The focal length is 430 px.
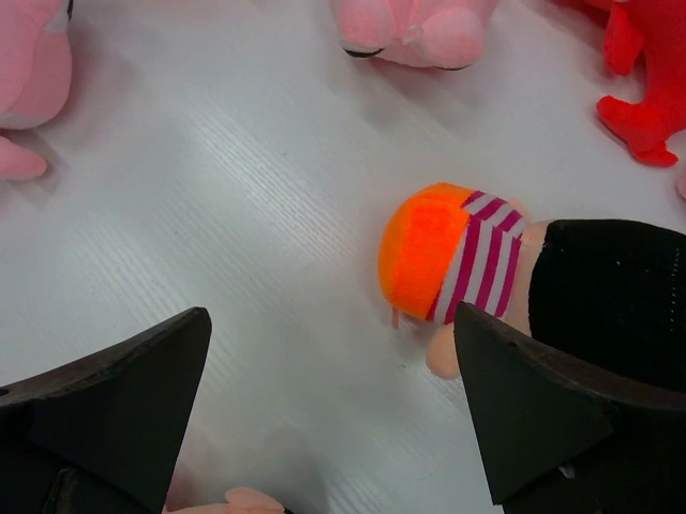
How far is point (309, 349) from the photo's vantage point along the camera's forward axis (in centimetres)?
27.9

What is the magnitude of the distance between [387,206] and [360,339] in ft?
0.303

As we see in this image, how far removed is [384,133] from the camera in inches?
11.83

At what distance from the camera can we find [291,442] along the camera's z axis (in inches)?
10.62

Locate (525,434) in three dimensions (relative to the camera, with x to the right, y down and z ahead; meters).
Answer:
(0.039, 0.037, 0.090)

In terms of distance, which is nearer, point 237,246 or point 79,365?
point 79,365

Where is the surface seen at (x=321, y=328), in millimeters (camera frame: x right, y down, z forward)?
(-16, 45, 281)

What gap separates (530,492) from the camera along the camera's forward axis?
0.089 metres

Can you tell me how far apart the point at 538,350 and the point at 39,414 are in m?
0.099

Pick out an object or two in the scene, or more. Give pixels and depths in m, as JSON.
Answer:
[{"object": "boy doll", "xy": [429, 252], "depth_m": 0.211}]

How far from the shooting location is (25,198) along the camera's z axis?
0.306 metres

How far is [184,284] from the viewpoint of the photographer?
290mm

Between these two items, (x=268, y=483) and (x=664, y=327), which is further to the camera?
(x=268, y=483)

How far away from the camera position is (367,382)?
0.898 ft

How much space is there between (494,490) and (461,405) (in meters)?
0.165

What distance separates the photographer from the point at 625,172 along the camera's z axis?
28.7cm

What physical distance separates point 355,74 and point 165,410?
26.9 cm

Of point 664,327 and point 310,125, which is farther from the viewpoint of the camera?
point 310,125
